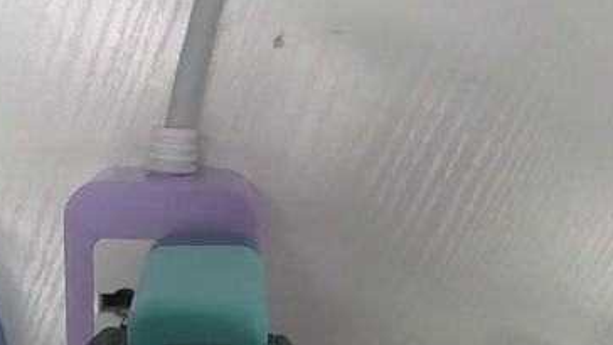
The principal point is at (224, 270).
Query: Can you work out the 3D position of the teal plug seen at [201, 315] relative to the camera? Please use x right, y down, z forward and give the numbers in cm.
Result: -0.4, 0.8, 12.2
